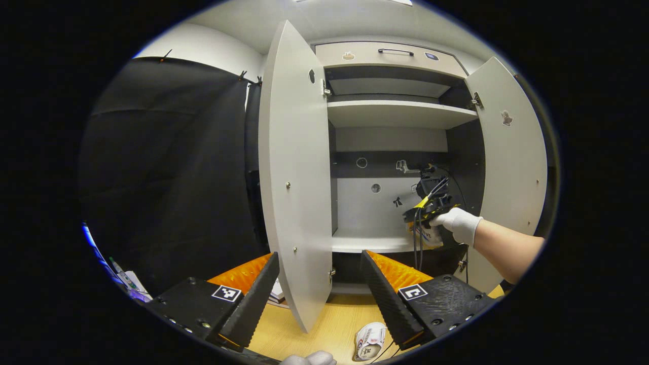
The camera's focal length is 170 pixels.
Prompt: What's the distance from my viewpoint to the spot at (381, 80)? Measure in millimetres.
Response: The range from the camera to the spot at (381, 80) is 414 millimetres.

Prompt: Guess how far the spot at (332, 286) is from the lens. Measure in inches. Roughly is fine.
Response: The camera sees the spot at (332, 286) at a depth of 17 inches.

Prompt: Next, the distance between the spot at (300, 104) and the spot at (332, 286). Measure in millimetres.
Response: The 3D distance between the spot at (300, 104) and the spot at (332, 286) comes to 570 millimetres.

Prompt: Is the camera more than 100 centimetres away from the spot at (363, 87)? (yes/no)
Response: No.

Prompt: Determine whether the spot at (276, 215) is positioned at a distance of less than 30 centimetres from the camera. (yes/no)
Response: Yes.

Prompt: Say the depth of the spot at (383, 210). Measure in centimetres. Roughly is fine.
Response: The spot at (383, 210) has a depth from the camera of 59 centimetres.

